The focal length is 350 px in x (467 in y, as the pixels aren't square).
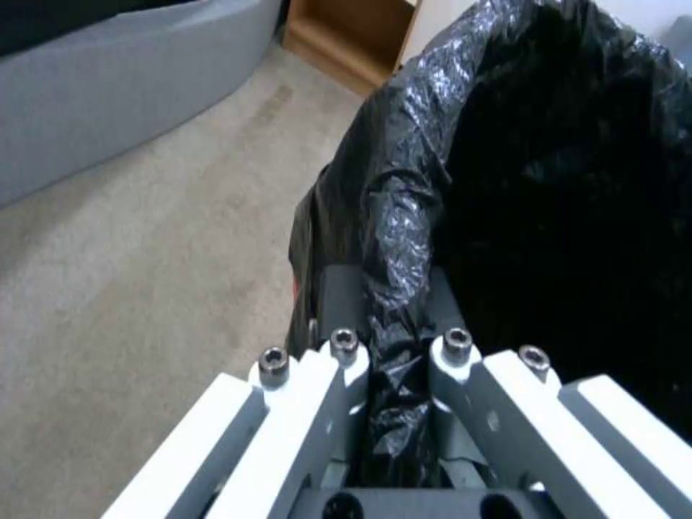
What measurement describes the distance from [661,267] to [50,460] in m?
0.56

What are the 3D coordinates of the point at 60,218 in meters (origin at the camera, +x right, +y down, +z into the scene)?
(-0.448, -0.048, 0.542)

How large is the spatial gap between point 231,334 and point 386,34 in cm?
111.6

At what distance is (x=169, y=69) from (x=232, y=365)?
0.46 m

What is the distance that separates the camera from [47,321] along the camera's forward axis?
0.46 m

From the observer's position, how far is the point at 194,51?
2.360ft

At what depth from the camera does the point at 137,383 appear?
1.501ft

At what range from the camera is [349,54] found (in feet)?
4.04

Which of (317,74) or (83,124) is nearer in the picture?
(83,124)

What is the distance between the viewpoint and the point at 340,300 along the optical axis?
101 millimetres

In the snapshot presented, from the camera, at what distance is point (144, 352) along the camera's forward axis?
1.583 ft

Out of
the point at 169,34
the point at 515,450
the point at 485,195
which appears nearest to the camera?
the point at 515,450

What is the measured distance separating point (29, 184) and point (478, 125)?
65.6 cm

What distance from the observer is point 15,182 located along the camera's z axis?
50.9 centimetres

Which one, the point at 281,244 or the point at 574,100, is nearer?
the point at 574,100

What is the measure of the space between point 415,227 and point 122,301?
53.9 cm

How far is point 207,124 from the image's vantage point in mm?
813

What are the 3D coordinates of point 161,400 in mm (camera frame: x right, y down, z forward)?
(-244, 139, 458)

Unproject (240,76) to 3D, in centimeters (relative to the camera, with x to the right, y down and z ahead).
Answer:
(-28.4, -36.3, 93.0)

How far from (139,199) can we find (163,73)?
194 millimetres

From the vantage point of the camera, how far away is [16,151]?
49.2 centimetres

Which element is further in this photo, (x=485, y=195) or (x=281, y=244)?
(x=281, y=244)

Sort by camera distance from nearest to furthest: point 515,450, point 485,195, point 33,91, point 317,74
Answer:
point 515,450 → point 485,195 → point 33,91 → point 317,74
